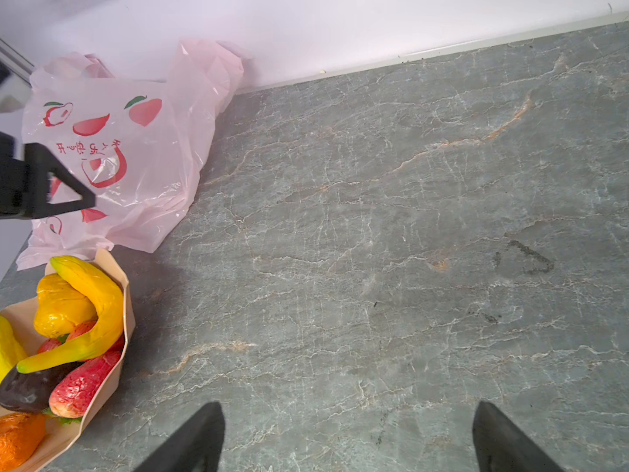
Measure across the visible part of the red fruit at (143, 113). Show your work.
Actual size: about 4.6 cm
Endpoints: (130, 118), (161, 108)
Size in the image = sqrt((161 - 130)^2 + (118 - 108)^2) = 33 px
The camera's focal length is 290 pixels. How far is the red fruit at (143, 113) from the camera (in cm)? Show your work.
Distance from the camera = focal length * actual size / size in the image = 290 * 4.6 / 33 = 40.4 cm
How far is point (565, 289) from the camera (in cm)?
25.7
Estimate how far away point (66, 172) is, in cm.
28.0
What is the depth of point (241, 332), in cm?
34.0
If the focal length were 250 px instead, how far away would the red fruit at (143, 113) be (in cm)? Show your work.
Distance from the camera = focal length * actual size / size in the image = 250 * 4.6 / 33 = 34.8 cm
